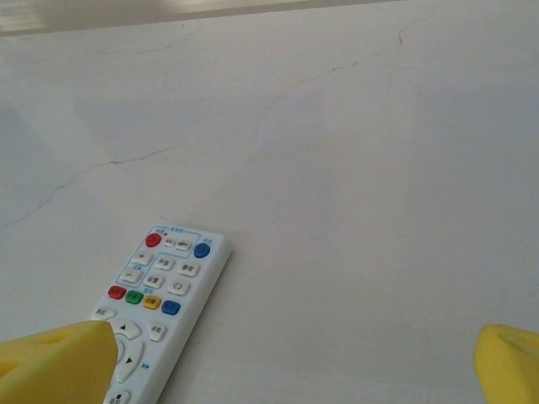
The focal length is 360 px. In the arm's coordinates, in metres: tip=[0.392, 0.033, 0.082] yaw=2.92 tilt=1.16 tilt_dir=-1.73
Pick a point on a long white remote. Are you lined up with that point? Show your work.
Long white remote: pixel (167, 299)
Where the gripper would land, going straight down: (319, 401)
Error right in the picture ≈ -0.067 m
Error up in the picture ≈ 0.041 m
Picture right, in the arm's axes = (cos(yaw), sin(yaw)) = (cos(2.92), sin(2.92)) = (-0.976, 0.220)
Picture up, in the arm's axes = (-sin(yaw), cos(yaw)) = (-0.220, -0.976)
Move = error right × picture right + error up × picture up = -0.067 × (-0.976, 0.220) + 0.041 × (-0.220, -0.976) = (0.056, -0.055) m
New position = tip + move = (0.392, 0.033) + (0.056, -0.055) = (0.448, -0.022) m
Distance to move = √(0.056² + (-0.055)²) = 0.078 m
Lined up (within 0.02 m)? 0.078 ≥ 0.02, so no
